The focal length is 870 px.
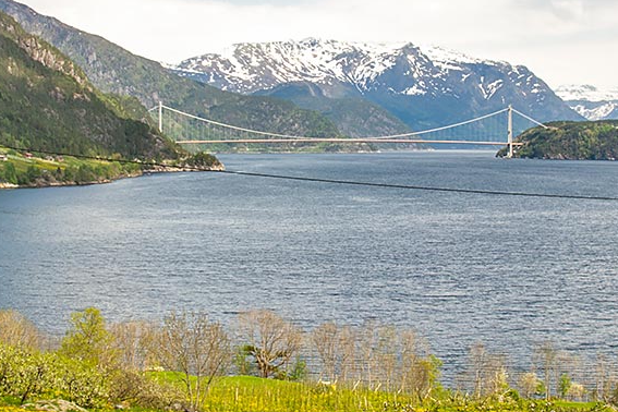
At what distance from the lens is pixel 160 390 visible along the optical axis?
52.2m

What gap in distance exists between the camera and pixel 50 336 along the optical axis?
74.8 metres

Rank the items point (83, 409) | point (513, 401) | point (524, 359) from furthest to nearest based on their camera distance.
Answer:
1. point (524, 359)
2. point (513, 401)
3. point (83, 409)

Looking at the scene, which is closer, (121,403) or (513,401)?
(121,403)

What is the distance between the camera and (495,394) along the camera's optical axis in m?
61.0

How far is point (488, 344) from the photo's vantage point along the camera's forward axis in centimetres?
7476

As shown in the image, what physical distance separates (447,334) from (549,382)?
13.2 metres

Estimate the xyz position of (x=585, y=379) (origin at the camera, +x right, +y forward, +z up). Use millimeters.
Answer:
(21318, 66768, -13352)

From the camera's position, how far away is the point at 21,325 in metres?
65.4

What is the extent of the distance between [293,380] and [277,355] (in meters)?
2.42

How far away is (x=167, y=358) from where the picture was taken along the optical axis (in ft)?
217

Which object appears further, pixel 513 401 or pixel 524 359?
pixel 524 359

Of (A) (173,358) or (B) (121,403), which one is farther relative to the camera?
(A) (173,358)

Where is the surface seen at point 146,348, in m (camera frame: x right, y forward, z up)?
(-12.45, 68.19, -10.92)

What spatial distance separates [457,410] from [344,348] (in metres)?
23.8

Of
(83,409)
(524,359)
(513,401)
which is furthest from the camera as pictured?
(524,359)

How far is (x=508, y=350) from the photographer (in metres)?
73.0

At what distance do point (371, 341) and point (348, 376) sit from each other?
4.61 meters

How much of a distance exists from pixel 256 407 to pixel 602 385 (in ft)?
83.1

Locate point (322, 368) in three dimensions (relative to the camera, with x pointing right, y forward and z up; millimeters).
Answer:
(1161, 73982, -13687)

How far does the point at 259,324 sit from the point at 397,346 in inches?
471

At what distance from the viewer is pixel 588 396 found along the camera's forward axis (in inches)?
2545

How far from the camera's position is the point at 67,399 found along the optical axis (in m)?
41.6
